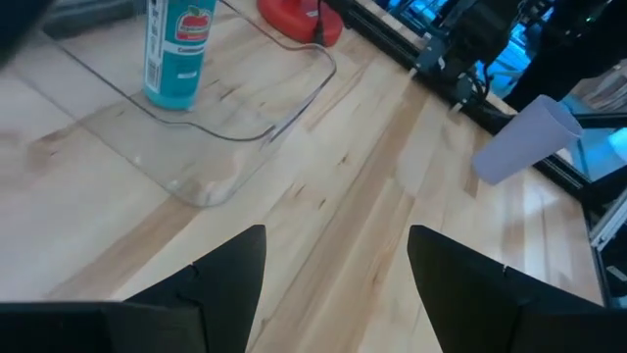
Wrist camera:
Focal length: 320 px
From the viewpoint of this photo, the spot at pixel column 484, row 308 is 7 centimeters away.
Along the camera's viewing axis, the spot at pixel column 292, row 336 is 25 centimeters out.
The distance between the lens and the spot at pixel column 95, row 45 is 32 centimeters.
